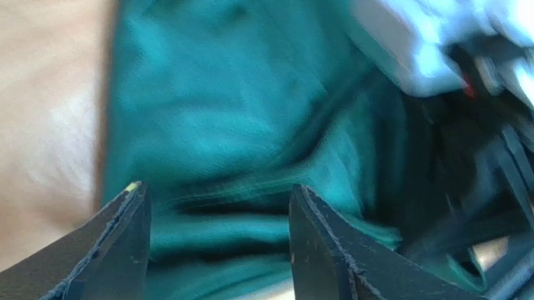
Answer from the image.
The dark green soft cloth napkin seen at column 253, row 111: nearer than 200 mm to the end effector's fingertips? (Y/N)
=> Y.
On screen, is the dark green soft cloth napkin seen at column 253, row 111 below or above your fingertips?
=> Above.
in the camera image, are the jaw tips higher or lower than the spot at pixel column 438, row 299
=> Higher.
